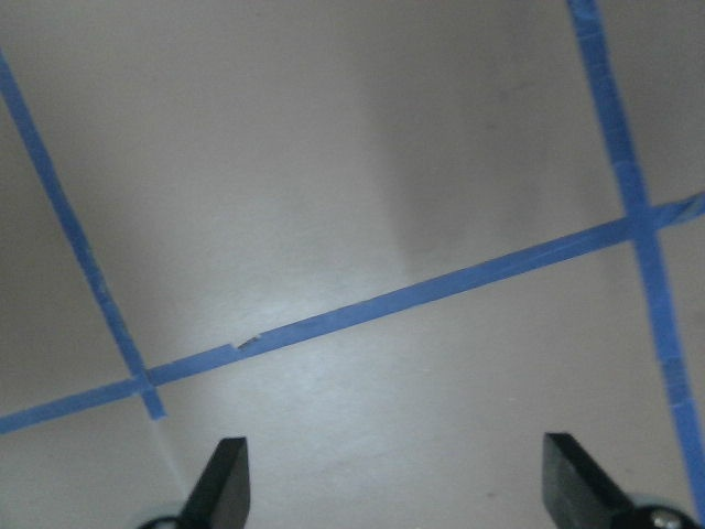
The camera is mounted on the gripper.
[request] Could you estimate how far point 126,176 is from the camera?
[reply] 24.2 cm.
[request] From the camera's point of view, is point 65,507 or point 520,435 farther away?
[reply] Point 65,507.
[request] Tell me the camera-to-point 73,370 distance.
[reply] 27.4 cm.
